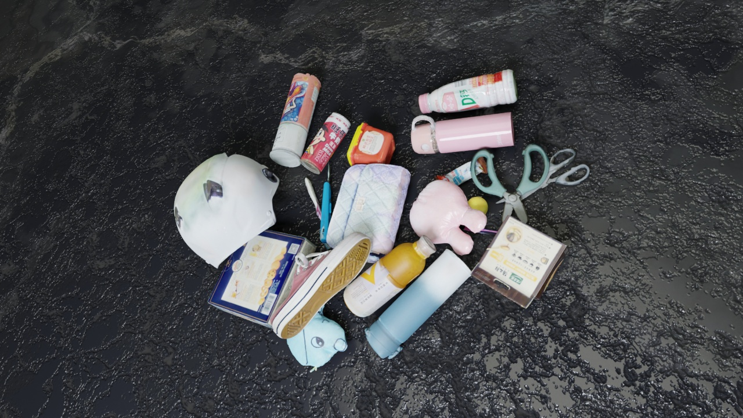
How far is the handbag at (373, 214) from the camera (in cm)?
104.8
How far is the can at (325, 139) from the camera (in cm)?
117.3
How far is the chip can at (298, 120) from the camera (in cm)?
121.9
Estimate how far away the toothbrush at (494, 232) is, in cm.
96.9
